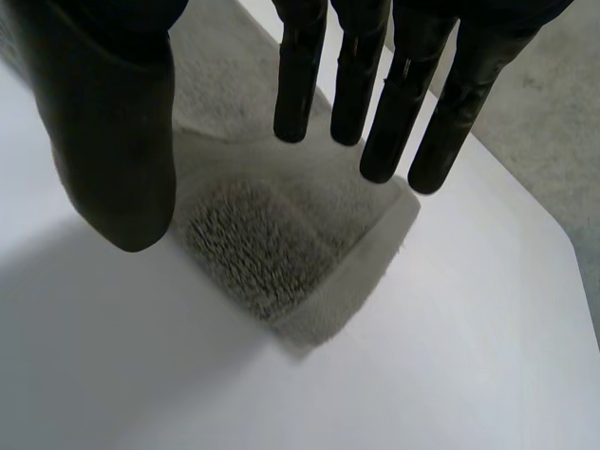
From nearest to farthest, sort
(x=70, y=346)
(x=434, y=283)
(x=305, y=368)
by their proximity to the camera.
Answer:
1. (x=70, y=346)
2. (x=305, y=368)
3. (x=434, y=283)

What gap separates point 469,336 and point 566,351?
0.166 meters

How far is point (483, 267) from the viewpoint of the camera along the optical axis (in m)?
0.331

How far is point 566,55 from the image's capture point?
0.523m

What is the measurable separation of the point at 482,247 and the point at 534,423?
0.156 m

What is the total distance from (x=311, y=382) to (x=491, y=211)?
359mm

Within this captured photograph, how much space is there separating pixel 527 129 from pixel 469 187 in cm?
23.6

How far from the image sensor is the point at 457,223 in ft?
1.157

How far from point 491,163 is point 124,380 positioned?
592 millimetres

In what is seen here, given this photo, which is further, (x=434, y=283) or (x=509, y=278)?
(x=509, y=278)

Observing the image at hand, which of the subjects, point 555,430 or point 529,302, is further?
point 529,302

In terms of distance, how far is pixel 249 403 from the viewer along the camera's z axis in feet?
0.468

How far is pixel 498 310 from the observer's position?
30.4cm

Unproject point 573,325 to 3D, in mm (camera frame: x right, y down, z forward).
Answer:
(292, 107, 398)

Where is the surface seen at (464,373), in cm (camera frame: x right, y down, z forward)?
(10.2, 9.2, 23.2)

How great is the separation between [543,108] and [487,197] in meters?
0.224

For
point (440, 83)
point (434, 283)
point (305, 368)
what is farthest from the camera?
point (440, 83)

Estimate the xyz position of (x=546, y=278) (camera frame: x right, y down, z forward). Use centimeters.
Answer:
(27.9, 6.1, 42.1)

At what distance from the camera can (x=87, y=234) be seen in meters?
0.141

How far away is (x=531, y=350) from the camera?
30.3cm

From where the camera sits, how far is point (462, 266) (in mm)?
307

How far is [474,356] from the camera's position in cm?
24.8

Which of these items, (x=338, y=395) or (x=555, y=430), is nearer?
(x=338, y=395)
